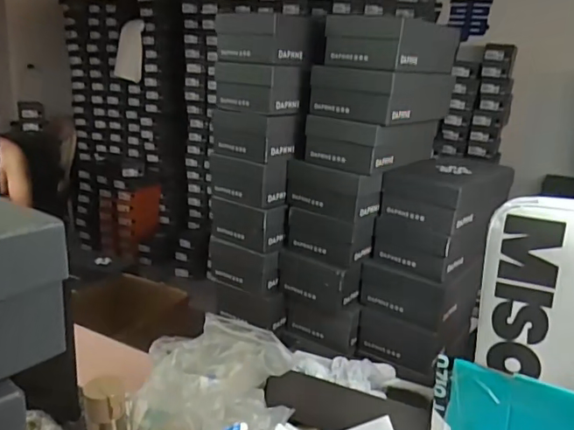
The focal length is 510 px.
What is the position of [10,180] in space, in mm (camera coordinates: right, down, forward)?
(-1215, -152, 2260)

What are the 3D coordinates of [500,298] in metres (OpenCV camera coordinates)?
(0.306, 0.120, 0.737)

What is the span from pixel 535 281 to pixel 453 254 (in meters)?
0.256

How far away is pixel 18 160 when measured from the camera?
2.306 metres

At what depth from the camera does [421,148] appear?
1100 mm

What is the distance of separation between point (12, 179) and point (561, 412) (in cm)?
227.0

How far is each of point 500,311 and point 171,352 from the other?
2.053 ft

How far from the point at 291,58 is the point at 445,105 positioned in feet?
1.177

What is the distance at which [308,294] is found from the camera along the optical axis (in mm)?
1069

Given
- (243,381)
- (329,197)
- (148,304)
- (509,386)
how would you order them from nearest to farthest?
(509,386) → (243,381) → (329,197) → (148,304)

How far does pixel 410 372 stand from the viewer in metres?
1.027

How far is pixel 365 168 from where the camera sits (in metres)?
0.964

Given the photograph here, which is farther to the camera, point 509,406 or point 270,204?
point 270,204

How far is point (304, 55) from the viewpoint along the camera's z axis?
101.6cm

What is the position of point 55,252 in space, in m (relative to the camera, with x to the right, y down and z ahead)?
(-0.149, 0.024, 0.331)

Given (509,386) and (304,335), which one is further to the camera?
(304,335)

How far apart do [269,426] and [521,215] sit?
19.90 inches

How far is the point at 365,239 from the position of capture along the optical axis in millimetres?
1030

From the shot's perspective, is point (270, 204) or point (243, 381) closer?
point (243, 381)

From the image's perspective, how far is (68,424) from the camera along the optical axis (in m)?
1.033

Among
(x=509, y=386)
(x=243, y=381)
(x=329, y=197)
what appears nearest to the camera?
(x=509, y=386)

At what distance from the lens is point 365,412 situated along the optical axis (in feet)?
2.990

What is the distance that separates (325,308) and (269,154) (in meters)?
0.338
